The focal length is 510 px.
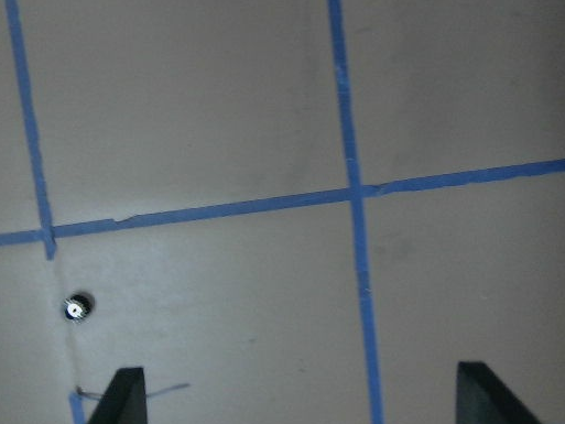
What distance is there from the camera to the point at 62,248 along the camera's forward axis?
0.408 metres

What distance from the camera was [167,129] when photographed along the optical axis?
39.2 cm

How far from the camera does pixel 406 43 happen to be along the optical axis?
1.252 feet

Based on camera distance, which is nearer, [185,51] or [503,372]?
[185,51]

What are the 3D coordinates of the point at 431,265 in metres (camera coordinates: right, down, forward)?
(0.116, 0.042, 0.409)

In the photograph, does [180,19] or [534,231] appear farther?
[534,231]

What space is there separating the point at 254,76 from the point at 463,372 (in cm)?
29.1

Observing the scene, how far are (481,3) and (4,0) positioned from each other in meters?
0.359

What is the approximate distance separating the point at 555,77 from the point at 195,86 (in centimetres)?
26.9

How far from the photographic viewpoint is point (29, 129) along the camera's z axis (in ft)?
1.287

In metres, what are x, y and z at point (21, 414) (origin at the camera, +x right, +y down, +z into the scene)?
(-0.222, 0.172, 0.432)

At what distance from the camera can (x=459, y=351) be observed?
421mm

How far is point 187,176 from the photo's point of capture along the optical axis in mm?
398

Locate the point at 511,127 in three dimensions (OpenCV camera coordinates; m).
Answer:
(0.172, -0.064, 0.392)

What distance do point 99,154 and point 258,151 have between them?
0.410ft

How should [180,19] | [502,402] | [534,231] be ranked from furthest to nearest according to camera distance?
1. [534,231]
2. [180,19]
3. [502,402]

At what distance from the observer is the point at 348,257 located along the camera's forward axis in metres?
0.408

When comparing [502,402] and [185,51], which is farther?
[185,51]

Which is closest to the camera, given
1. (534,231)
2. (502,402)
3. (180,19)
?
(502,402)

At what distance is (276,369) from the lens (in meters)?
0.424

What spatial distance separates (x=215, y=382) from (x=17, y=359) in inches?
6.59

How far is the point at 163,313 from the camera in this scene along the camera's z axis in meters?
0.417

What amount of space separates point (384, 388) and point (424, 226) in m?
0.137
